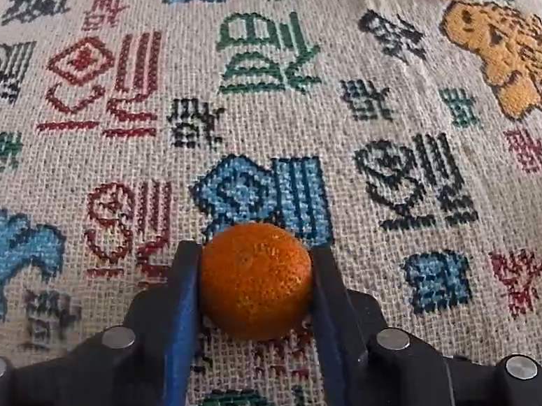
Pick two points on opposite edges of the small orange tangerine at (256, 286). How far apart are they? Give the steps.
True size ~ 3.2 cm
Opposite edges: (256, 221), (256, 342)
Apparent size = 342 - 221 = 121 px
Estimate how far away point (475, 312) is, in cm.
11.7
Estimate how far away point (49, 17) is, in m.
0.197
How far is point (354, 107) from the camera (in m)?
0.167
